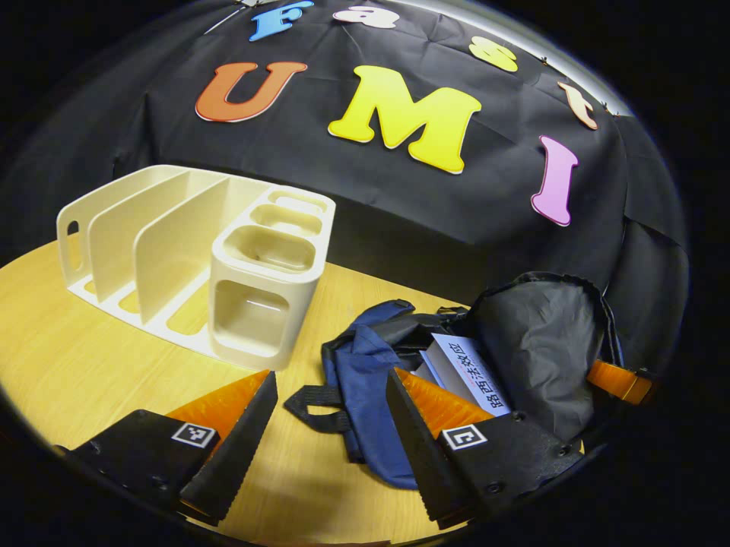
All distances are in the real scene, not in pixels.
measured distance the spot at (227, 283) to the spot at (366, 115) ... 55cm.
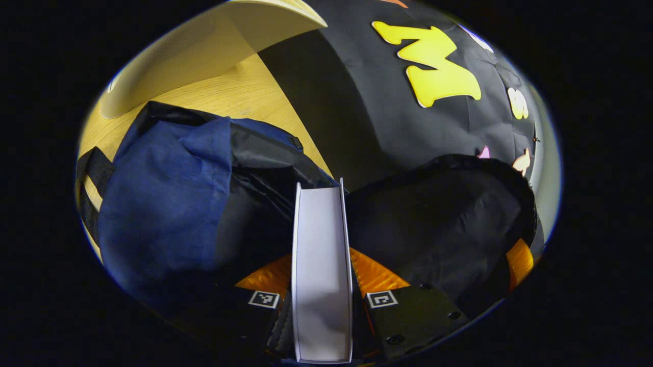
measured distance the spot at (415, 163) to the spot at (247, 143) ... 47cm.
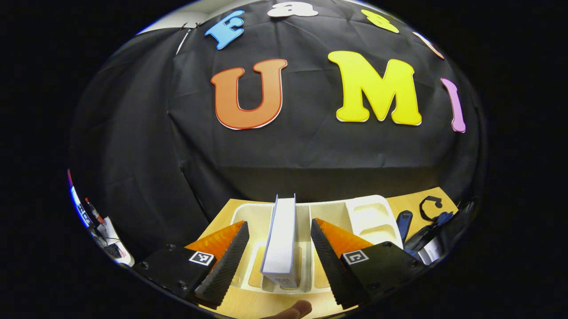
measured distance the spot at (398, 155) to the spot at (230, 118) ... 63cm.
